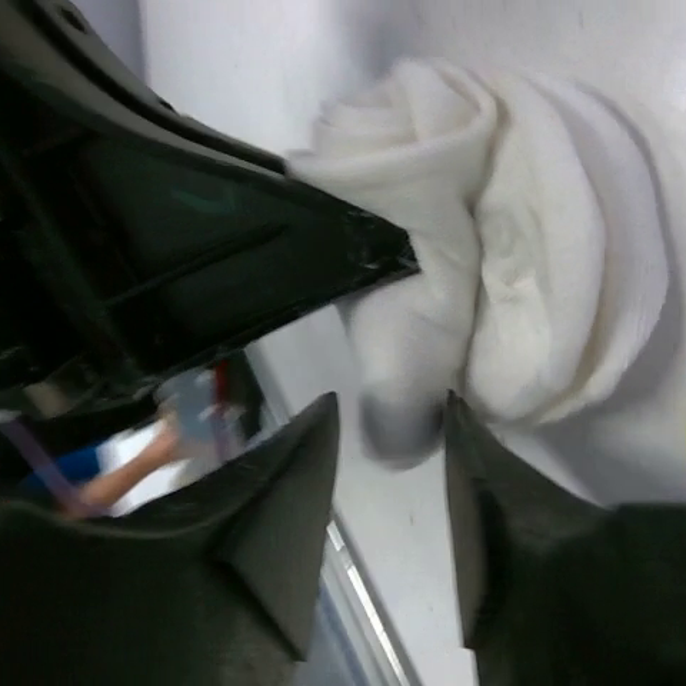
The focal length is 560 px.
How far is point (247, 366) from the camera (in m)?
0.40
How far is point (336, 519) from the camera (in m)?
0.31
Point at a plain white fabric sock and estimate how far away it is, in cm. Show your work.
Location: (518, 185)
Edges: (437, 61), (544, 420)
Span in the image = √((544 − 437)² + (420 − 61)²) = 375 px
True span ≈ 8.7 cm
Distance from the camera = focal length × true span ÷ span in the image = 560 × 8.7 ÷ 375 = 13.0 cm
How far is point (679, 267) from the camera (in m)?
0.10
